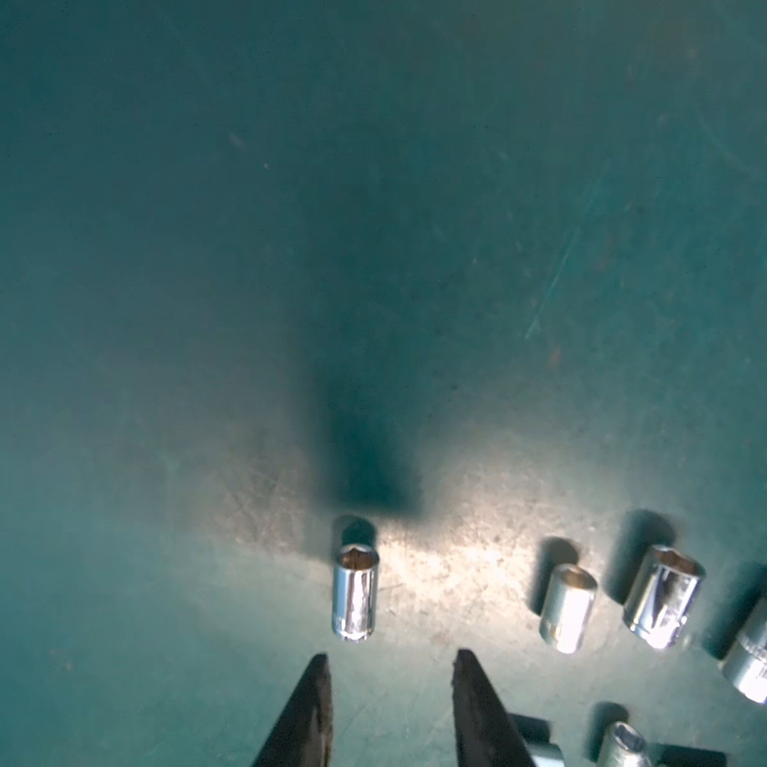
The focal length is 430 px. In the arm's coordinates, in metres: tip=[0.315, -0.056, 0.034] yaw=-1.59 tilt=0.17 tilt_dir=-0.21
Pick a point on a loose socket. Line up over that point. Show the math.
Loose socket: at (354, 594)
Where the gripper would land: (392, 572)
Offset right in the picture: about -0.010 m
Offset up in the picture: about 0.002 m
Picture right, in the arm's axes = (cos(yaw), sin(yaw)) = (cos(-1.59), sin(-1.59)) = (-0.019, -1.000)
Picture up, in the arm's axes = (-sin(yaw), cos(yaw)) = (1.000, -0.019)
Move = offset right * picture right + offset up * picture up = -0.010 * (-0.019, -1.000) + 0.002 * (1.000, -0.019) = (0.002, 0.010) m
New position = tip + move = (0.315, -0.056) + (0.002, 0.010) = (0.317, -0.046) m
Distance to move = sqrt(0.002^2 + 0.010^2) = 0.010 m
Lined up before moving (within 0.02 m)? 0.010 < 0.02, so yes
